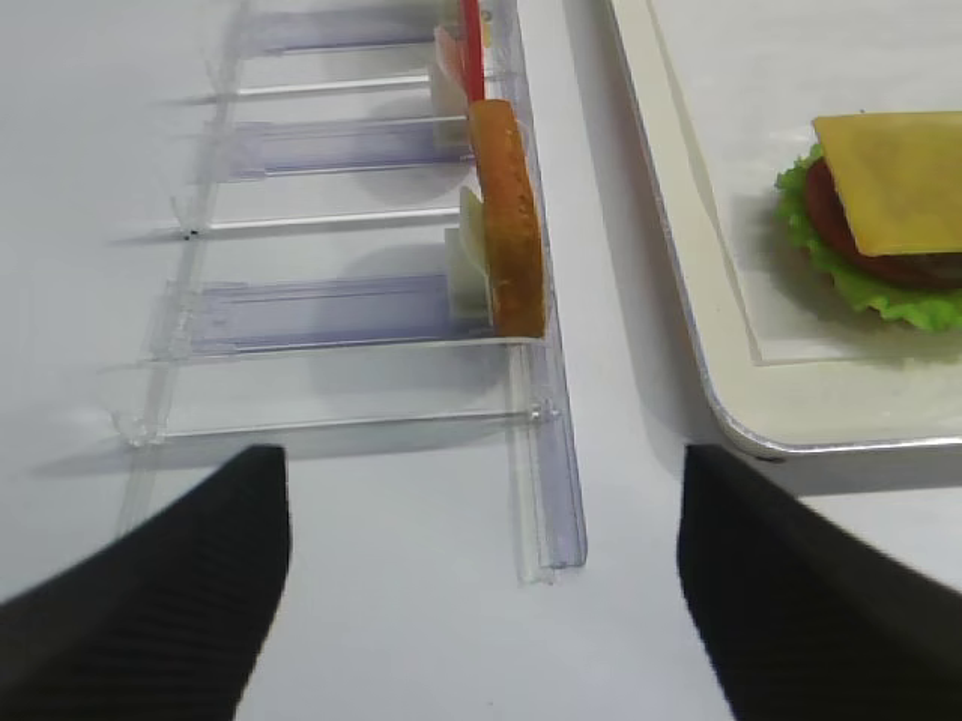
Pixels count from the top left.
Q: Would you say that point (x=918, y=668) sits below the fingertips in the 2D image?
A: Yes.
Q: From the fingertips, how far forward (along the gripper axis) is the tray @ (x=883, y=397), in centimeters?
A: It's 17.0 centimeters.
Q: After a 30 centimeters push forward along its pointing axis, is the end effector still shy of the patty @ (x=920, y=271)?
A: no
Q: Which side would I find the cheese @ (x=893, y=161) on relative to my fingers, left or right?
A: The answer is right.
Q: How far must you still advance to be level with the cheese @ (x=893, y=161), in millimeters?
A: Roughly 218 millimeters.
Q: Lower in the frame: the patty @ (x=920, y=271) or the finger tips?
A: In the frame, the finger tips appear lower than the patty @ (x=920, y=271).
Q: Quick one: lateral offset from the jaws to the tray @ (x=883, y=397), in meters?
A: About 0.165 meters right, I think.
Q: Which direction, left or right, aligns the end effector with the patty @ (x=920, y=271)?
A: I'm going with right.
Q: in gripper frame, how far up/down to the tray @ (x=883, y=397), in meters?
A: The gripper should go 0.068 meters down.
